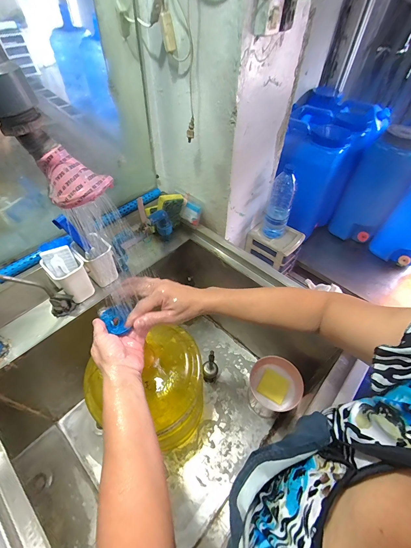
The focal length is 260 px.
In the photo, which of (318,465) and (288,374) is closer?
(318,465)

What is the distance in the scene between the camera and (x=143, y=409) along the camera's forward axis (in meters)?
0.343

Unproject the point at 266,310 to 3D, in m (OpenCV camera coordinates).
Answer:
(0.100, 0.060, 0.422)

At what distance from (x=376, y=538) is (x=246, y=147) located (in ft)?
2.236

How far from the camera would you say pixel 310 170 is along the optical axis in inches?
40.37

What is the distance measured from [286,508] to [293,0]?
2.433 feet

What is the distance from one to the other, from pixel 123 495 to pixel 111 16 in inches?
37.61

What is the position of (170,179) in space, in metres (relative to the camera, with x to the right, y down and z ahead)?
(-0.111, -0.301, 0.813)

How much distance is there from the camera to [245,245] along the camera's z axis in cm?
96.8

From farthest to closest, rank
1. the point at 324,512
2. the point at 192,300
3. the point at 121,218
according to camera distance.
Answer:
the point at 121,218 > the point at 192,300 > the point at 324,512

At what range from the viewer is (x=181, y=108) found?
627 millimetres

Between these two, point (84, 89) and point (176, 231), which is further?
point (84, 89)

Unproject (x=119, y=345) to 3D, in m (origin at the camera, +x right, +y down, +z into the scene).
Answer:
(-0.127, 0.107, 0.380)

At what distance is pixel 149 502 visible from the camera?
27.4 centimetres

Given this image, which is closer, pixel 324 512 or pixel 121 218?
pixel 324 512

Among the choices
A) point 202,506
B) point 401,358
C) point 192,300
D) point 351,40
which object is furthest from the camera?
point 351,40

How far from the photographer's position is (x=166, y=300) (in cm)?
40.7

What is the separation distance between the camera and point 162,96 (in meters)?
0.642

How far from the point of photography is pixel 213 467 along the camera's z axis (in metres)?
0.760

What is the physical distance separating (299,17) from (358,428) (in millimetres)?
704

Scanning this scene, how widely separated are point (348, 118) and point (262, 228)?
0.544 meters

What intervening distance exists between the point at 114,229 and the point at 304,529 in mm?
616

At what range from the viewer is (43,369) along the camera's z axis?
88.0 centimetres
